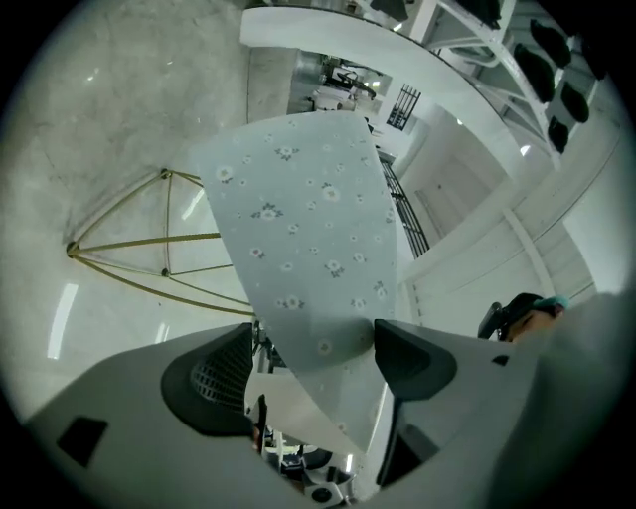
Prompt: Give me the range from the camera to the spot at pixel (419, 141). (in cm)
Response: 539.1

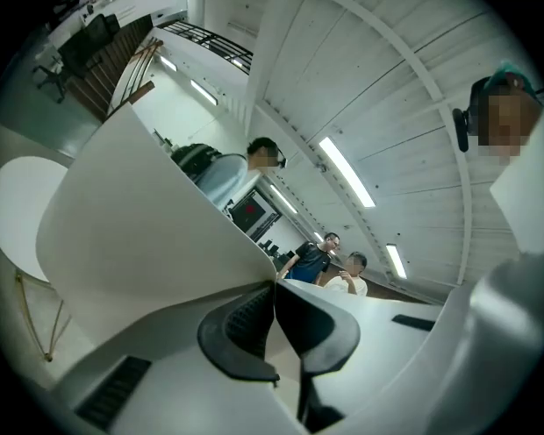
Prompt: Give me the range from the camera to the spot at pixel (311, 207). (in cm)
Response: 418.1

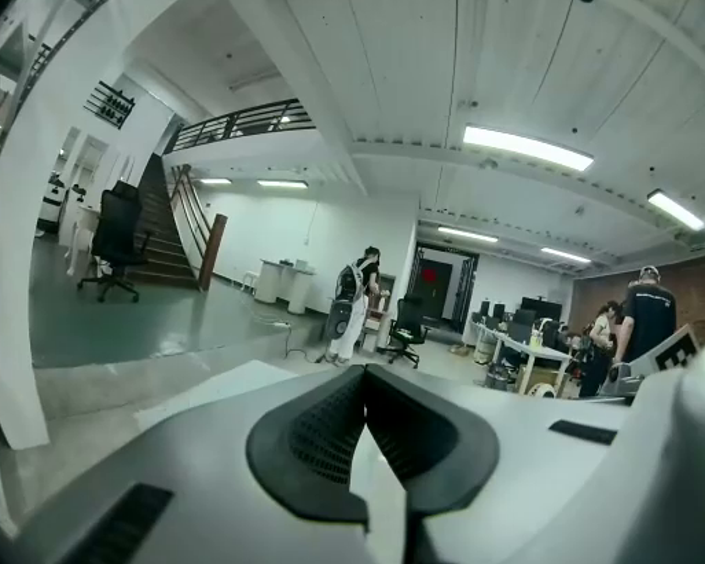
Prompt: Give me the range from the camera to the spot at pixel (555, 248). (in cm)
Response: 321.8

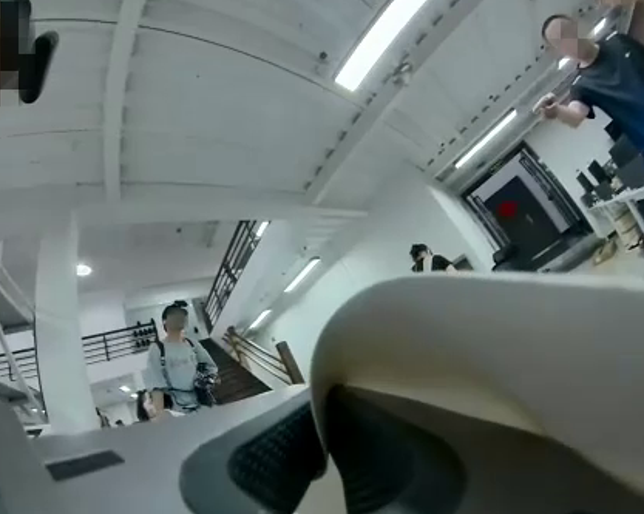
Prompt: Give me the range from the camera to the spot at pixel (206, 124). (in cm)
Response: 162.0

